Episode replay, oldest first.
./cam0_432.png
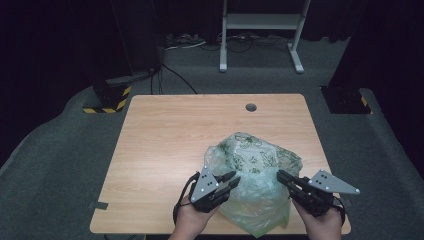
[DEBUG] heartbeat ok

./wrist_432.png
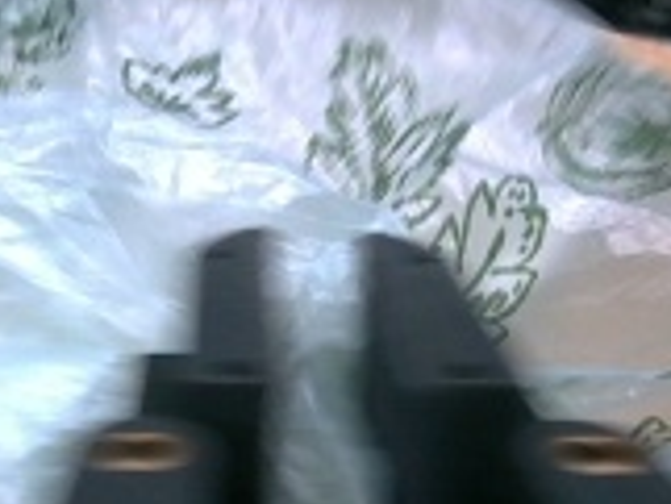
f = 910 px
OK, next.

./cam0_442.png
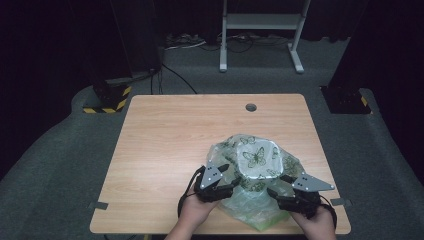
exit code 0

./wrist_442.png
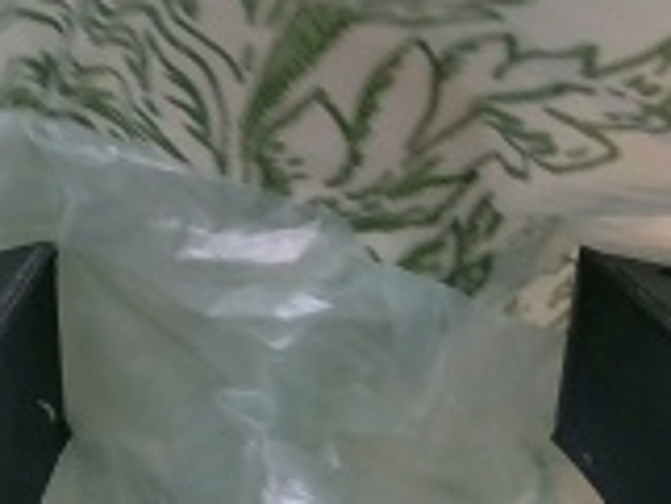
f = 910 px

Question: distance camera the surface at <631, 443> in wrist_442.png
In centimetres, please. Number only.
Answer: 9.1

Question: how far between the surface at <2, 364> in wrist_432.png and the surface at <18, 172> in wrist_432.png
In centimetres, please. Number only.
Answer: 4.8

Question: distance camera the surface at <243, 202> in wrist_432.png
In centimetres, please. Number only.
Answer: 16.2

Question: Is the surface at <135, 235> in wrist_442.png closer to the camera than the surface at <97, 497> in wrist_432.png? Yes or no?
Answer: no

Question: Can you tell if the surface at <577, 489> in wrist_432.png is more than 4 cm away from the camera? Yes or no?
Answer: yes

